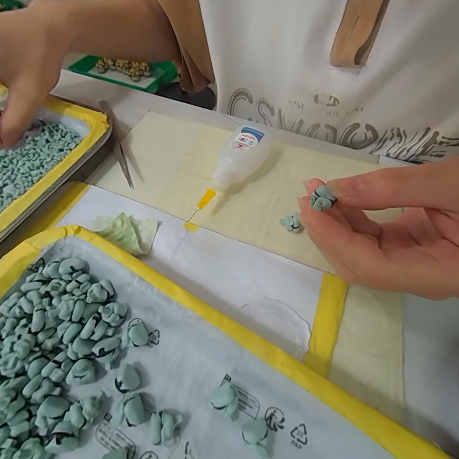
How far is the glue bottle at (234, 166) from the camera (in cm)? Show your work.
Edge pixels: (261, 128), (188, 222)
Physical size ≈ 9.5 cm
Size in pixels = √((261 - 188)² + (222 - 128)²) = 119 px
Focal length ≈ 250 px
Distance from the camera = focal length × physical size / size in pixels = 250 × 9.5 / 119 = 20.0 cm
